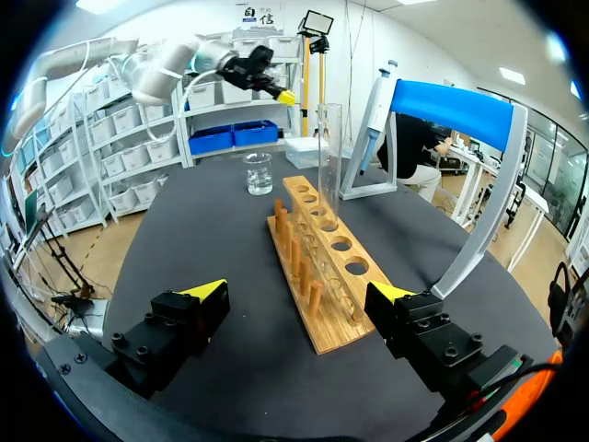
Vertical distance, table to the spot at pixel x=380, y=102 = 8 inches
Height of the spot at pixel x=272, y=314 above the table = 0 inches
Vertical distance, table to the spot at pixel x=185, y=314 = 6 inches
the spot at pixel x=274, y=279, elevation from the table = 0 inches
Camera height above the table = 8 inches
